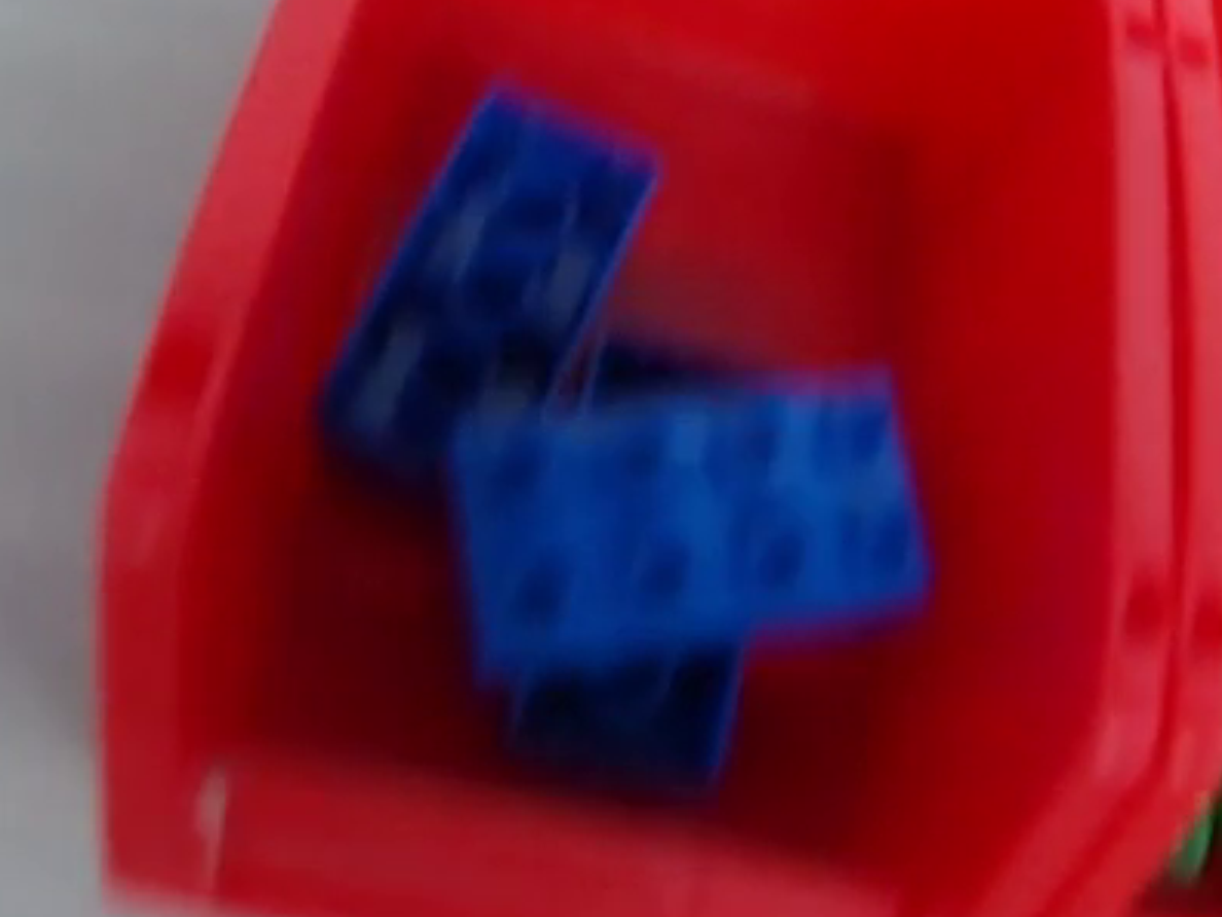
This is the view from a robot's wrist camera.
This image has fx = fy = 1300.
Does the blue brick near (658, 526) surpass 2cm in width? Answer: Yes.
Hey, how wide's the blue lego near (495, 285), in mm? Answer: ~32mm.
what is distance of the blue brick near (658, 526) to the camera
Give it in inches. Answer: ~6.5in.
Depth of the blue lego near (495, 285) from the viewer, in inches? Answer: ~7.5in.
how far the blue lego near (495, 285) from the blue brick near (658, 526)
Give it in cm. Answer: ~5.2cm.
